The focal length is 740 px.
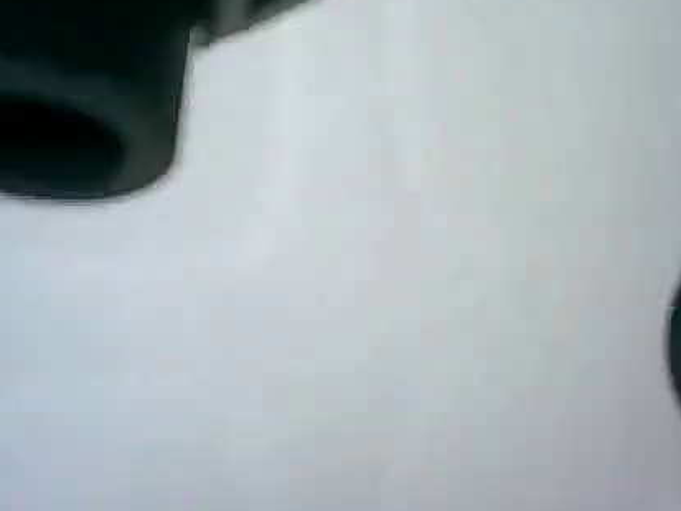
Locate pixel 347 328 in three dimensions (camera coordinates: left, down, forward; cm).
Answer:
(-0.2, 2.3, 23.7)

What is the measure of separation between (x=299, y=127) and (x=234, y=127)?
0.065 ft

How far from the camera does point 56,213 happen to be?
24.2cm

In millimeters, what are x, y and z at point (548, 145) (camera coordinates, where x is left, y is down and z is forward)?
(-65, -34, 226)

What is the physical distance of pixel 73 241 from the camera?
24.2 cm

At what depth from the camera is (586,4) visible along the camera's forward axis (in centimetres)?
22.2

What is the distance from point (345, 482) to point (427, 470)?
27 mm

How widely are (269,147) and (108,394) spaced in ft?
0.308

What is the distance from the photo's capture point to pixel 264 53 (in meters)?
0.232

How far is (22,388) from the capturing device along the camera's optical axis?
0.247 m

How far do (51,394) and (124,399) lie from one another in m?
0.023

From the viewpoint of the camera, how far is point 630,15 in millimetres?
221

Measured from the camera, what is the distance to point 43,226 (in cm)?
24.2

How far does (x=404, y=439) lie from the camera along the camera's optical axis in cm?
23.8
